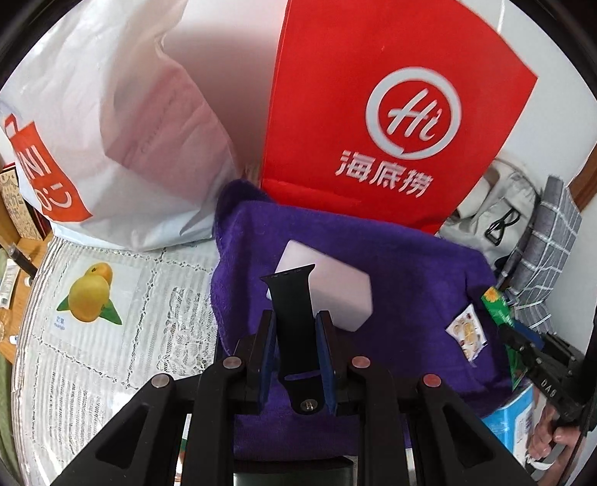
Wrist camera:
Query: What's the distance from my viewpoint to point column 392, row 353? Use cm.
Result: 19.2 centimeters
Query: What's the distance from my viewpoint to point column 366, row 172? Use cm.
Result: 20.3 centimeters
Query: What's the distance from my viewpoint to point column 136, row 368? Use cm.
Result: 13.9 centimeters
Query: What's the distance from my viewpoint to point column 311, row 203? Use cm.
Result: 23.8 centimeters
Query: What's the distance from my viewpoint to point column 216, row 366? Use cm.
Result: 6.9 centimeters
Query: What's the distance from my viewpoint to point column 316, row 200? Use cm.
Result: 23.5 centimeters
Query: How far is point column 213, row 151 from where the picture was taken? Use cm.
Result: 17.6 centimeters
